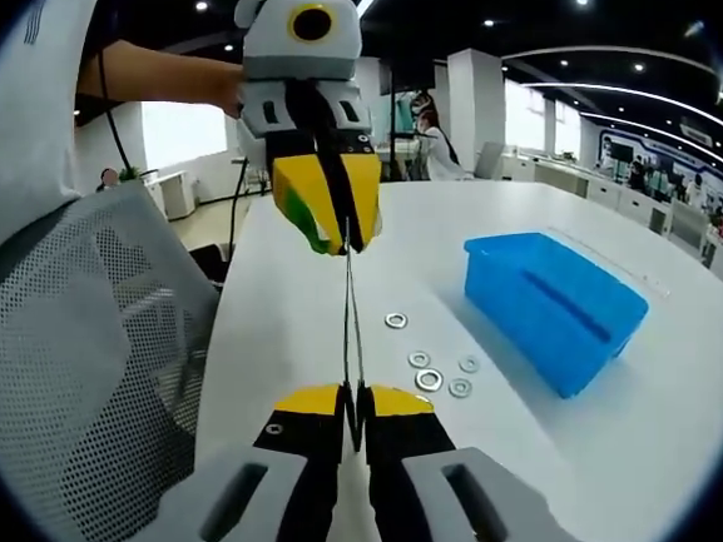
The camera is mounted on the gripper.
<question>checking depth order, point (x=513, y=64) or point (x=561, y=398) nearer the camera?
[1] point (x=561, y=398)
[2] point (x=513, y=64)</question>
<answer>1</answer>
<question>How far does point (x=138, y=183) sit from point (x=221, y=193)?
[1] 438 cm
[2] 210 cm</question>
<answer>1</answer>
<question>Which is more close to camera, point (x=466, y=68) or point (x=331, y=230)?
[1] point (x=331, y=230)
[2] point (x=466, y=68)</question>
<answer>1</answer>
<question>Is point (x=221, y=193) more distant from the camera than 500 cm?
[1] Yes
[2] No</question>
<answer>2</answer>
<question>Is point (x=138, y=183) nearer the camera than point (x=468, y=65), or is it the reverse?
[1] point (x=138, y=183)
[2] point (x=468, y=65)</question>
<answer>1</answer>
